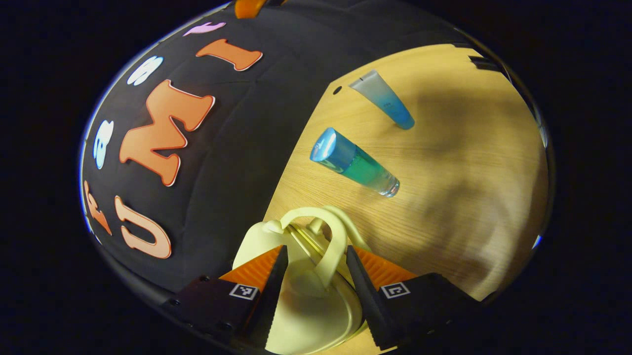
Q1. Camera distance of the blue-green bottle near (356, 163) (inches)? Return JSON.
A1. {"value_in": 6.3}

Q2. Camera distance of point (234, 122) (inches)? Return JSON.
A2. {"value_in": 20.4}

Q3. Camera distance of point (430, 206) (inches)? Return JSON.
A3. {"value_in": 6.6}

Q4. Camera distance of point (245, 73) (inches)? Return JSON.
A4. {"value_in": 18.2}

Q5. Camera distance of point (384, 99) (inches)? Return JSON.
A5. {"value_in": 7.6}

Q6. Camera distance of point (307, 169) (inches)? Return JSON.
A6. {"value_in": 19.3}

